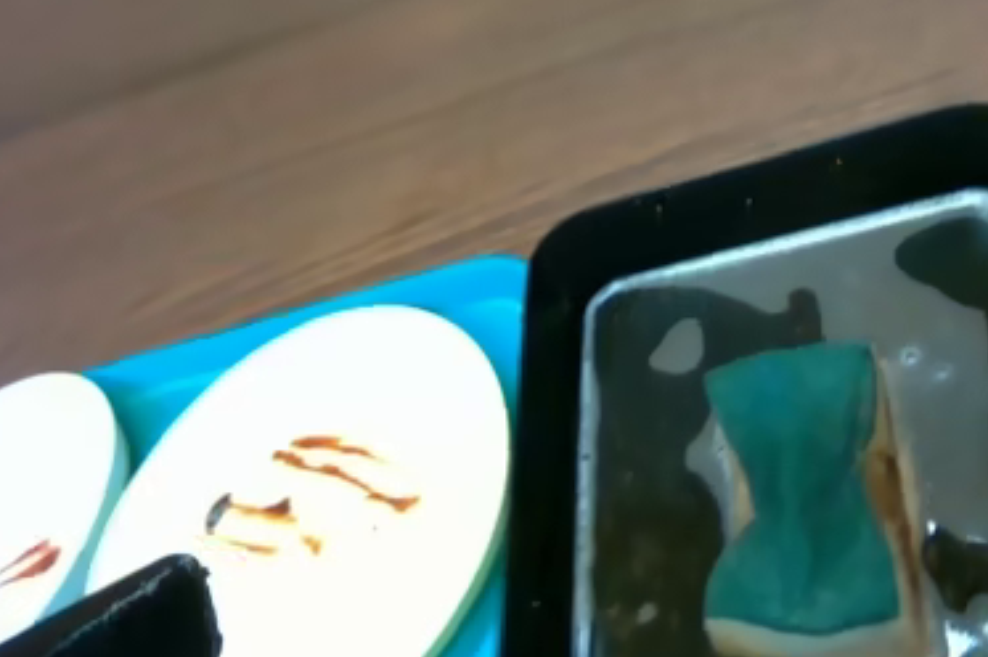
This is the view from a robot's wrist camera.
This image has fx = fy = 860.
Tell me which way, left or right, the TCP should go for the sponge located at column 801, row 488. right
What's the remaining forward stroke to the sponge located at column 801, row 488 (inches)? 5.1
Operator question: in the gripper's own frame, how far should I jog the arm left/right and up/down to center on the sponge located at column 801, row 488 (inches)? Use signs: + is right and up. [2.0, -3.3]
